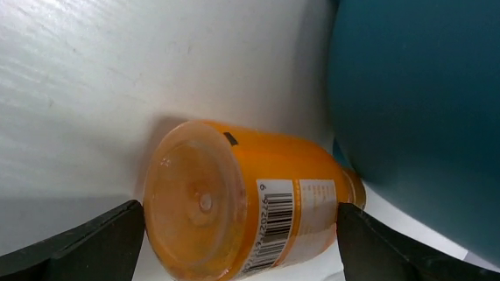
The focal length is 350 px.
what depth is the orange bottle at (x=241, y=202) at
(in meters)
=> Approximately 0.111 m
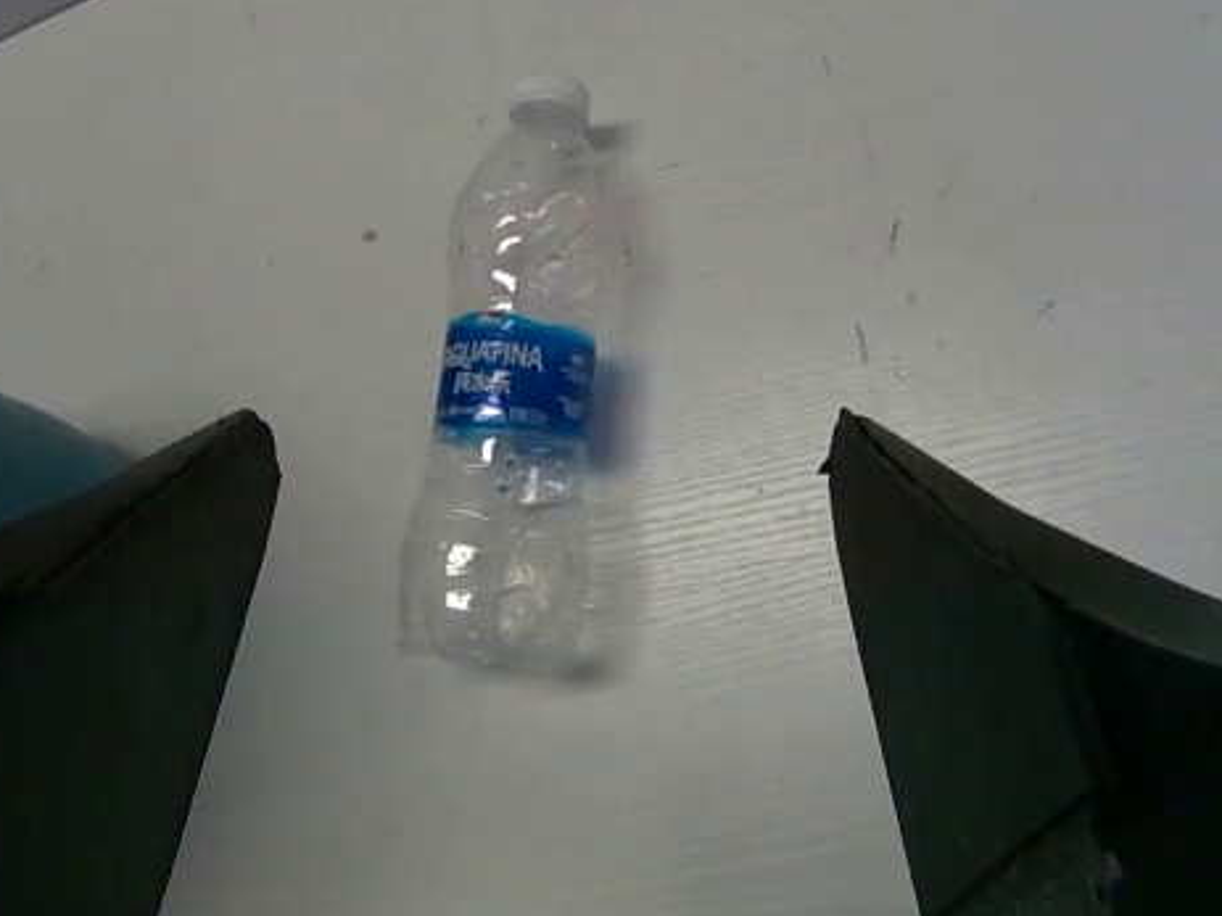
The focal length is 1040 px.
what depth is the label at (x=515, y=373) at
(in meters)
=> Approximately 0.360 m
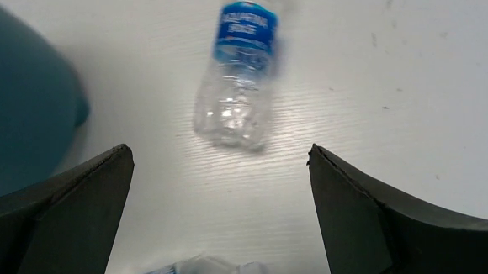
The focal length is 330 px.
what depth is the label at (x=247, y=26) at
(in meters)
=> Approximately 0.282 m
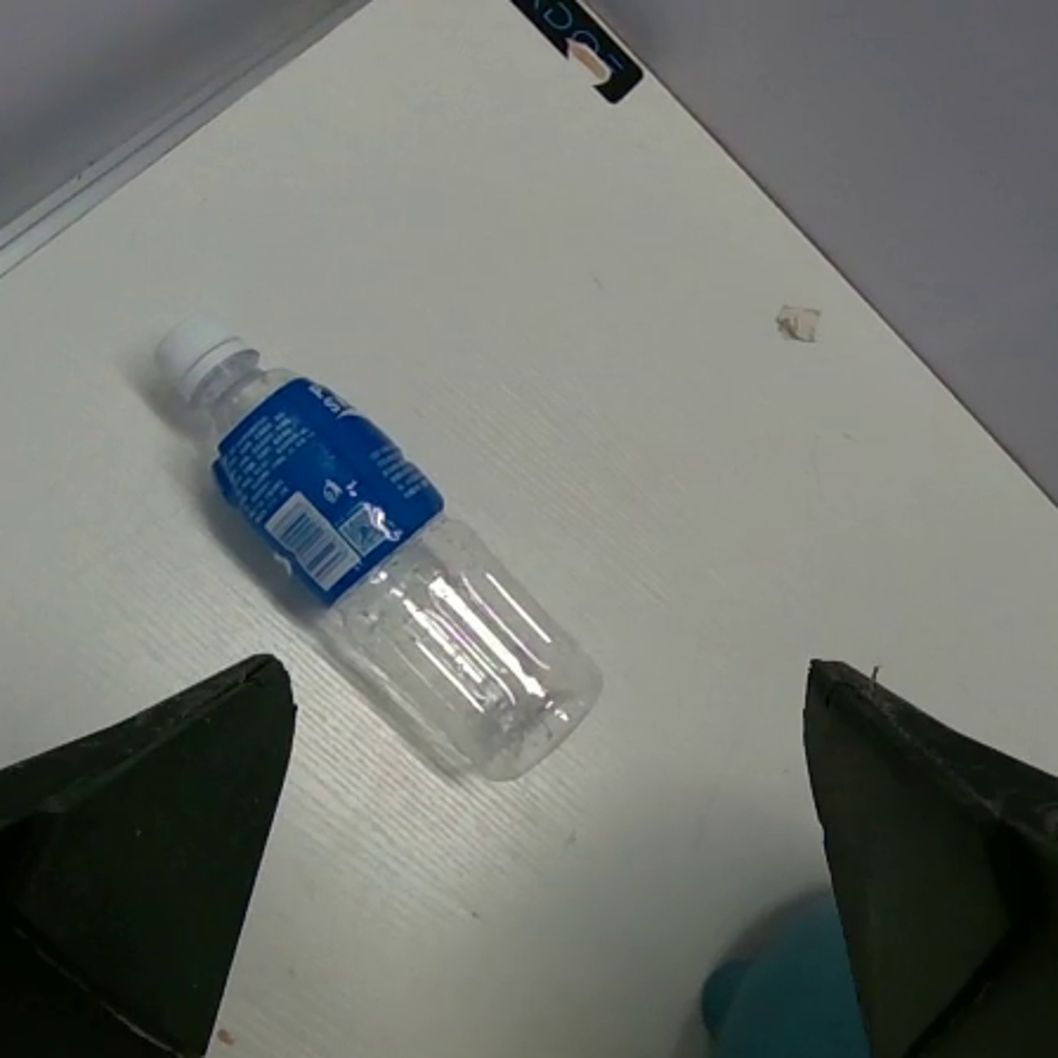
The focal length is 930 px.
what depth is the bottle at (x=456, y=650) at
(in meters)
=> Approximately 0.396 m
